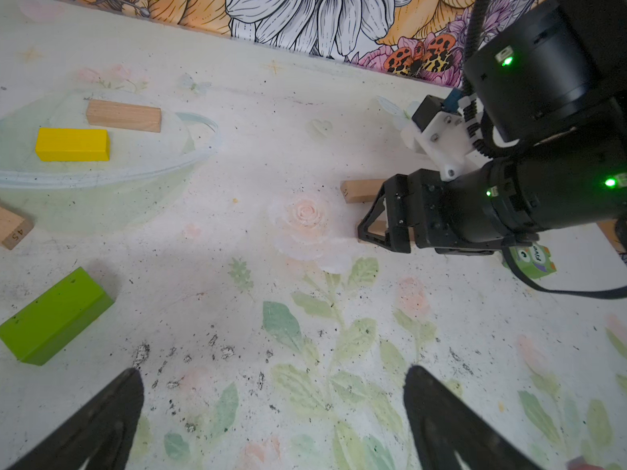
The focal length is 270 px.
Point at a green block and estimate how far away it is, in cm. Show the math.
Pixel: (43, 327)
Edges: (38, 297), (72, 338)
Size in pixels = sqrt((72 - 38)^2 + (338 - 297)^2) = 53 px
Real size ≈ 3.8 cm
Distance from the camera = focal length * real size / size in pixels = 270 * 3.8 / 53 = 19.4 cm
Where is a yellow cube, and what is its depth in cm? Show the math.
Pixel: (62, 144)
Edges: (72, 128), (72, 161)
Size in pixels = 161 - 128 = 33 px
Real size ≈ 3.3 cm
Distance from the camera = focal length * real size / size in pixels = 270 * 3.3 / 33 = 27.0 cm
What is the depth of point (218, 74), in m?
0.407
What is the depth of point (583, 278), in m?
0.408
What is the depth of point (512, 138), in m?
0.171
